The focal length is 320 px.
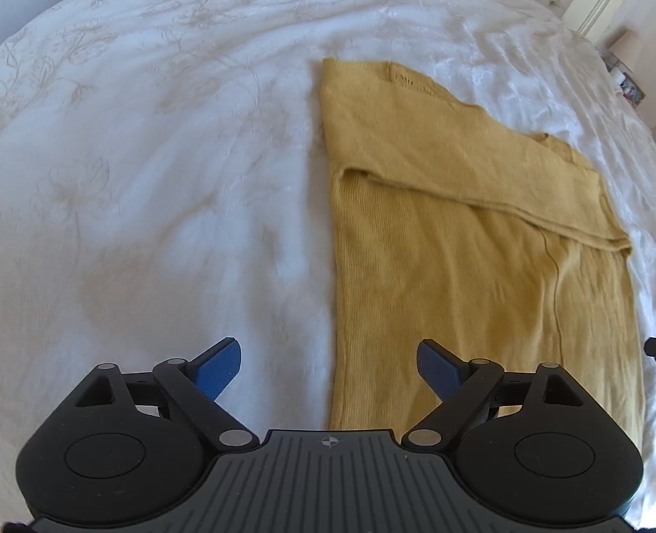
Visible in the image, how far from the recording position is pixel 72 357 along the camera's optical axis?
0.416 ft

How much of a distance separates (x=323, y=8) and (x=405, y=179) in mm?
315

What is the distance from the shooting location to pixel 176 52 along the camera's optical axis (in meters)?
0.242

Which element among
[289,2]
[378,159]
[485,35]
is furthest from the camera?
[485,35]

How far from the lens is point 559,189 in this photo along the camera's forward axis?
288mm

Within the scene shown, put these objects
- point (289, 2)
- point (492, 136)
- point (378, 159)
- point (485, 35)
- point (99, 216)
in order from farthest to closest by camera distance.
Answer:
1. point (485, 35)
2. point (289, 2)
3. point (492, 136)
4. point (378, 159)
5. point (99, 216)

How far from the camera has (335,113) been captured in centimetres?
24.8

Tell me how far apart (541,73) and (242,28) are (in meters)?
0.622

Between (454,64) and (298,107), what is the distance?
262 mm

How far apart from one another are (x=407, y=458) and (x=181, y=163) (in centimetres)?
21.5

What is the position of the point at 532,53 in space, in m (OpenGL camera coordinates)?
(0.509, 0.536, -0.536)

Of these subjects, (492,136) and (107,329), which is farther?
(492,136)

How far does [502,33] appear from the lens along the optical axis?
20.25 inches

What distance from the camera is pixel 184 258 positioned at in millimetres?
175

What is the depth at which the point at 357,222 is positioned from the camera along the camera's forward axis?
0.702 feet

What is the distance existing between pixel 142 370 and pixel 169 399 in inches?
3.53

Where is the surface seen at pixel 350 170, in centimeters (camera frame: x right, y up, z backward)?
(1.7, 7.3, -23.2)

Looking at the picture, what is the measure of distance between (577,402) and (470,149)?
0.856ft

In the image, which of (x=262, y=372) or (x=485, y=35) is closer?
(x=262, y=372)

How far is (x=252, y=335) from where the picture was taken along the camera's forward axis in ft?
0.556

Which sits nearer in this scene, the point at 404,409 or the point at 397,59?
the point at 404,409

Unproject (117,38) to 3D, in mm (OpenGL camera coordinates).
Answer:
(-237, 258, -229)

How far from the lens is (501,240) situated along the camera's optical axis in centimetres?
24.0
